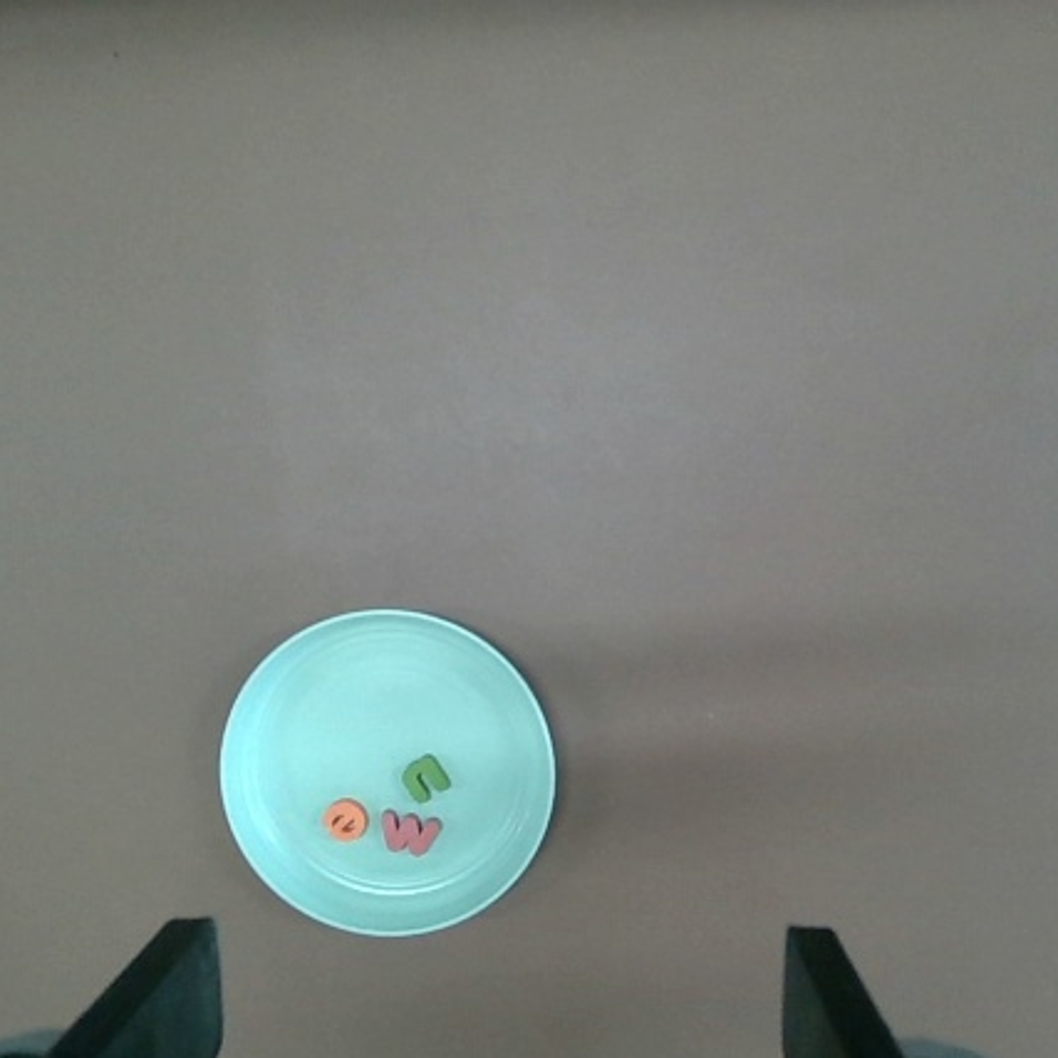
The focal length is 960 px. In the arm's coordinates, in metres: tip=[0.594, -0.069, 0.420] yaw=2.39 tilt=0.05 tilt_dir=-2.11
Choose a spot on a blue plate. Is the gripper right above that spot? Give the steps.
Blue plate: at (387, 764)
Spot straight below the gripper: (556, 645)
Gap right in the image ≈ -0.104 m
Gap up in the image ≈ -0.071 m
Image right, in the arm's axes = (cos(yaw), sin(yaw)) = (cos(2.39), sin(2.39)) = (-0.731, 0.683)
Image up, in the arm's axes = (-sin(yaw), cos(yaw)) = (-0.683, -0.731)
Move = gap right × image right + gap up × image up = -0.104 × (-0.731, 0.683) + (-0.071) × (-0.683, -0.731) = (0.125, -0.019) m
Goal = tip + move = (0.594, -0.069) + (0.125, -0.019) = (0.719, -0.088) m
Distance to move = √(0.125² + (-0.019)²) = 0.126 m
Lined up (within 0.02 m)? 0.126 ≥ 0.02, so no
